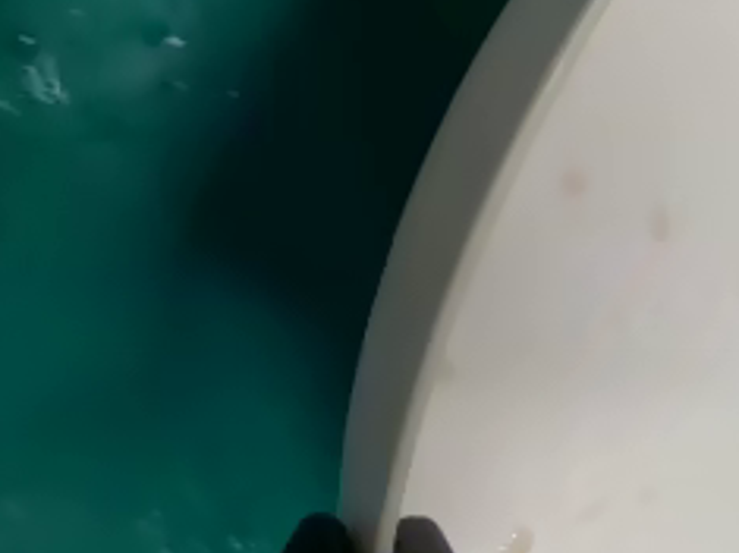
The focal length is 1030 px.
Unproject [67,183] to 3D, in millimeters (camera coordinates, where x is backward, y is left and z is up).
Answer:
(-131, 39, 12)

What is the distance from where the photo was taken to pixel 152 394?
0.461 feet

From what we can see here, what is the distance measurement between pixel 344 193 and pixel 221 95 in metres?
0.023

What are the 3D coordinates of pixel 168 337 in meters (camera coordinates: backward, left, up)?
(-0.140, 0.027, -0.008)

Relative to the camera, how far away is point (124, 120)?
0.434ft

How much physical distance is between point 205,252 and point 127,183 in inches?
0.56

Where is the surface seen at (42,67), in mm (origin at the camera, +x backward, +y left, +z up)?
(-127, 41, 26)

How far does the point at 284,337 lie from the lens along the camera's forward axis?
0.481 ft

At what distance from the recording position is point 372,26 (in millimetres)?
144

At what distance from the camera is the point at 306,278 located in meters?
0.146

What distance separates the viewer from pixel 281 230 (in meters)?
0.144

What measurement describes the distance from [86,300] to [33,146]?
2.1 cm

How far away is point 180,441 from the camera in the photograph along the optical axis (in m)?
0.143

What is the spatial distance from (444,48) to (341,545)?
8.4 centimetres

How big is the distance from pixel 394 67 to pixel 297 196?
23 millimetres

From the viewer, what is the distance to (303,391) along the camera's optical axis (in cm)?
14.9

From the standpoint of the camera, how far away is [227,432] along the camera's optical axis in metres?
0.146

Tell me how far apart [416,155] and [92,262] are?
0.049 meters
